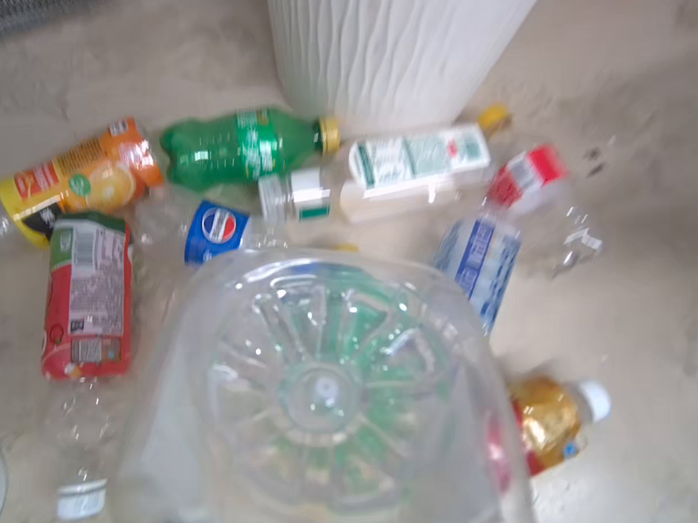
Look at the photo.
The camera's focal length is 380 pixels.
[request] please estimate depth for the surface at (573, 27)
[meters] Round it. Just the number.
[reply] 0.50
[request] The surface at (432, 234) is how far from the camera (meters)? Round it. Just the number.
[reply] 0.38
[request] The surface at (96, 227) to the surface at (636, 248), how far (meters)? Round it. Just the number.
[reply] 0.49
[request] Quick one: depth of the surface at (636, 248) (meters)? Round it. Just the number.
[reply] 0.41
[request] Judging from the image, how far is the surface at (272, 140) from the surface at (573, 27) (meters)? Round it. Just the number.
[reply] 0.40
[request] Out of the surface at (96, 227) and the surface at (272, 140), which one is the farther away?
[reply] surface at (272, 140)
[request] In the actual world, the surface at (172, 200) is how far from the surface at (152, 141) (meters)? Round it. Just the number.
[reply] 0.11
